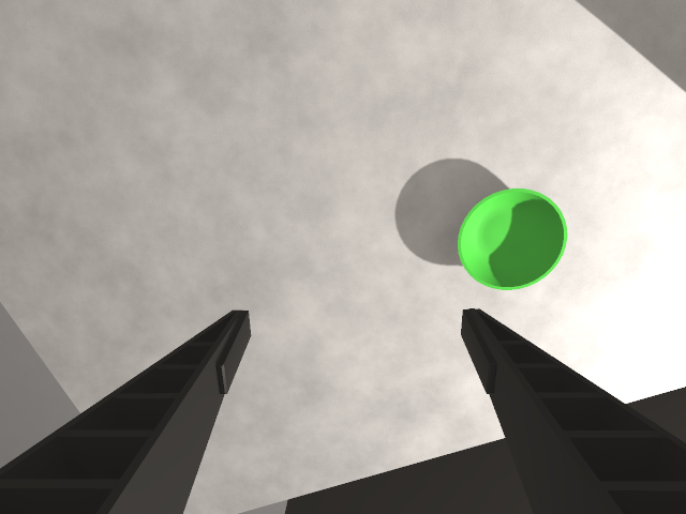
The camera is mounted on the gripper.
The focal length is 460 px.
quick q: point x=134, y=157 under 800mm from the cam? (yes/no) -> yes
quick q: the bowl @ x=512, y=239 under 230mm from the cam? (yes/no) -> no
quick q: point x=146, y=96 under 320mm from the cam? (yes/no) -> no
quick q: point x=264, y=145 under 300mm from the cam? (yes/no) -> no
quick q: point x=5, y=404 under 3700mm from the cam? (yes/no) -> yes
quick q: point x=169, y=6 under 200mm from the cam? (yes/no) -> no
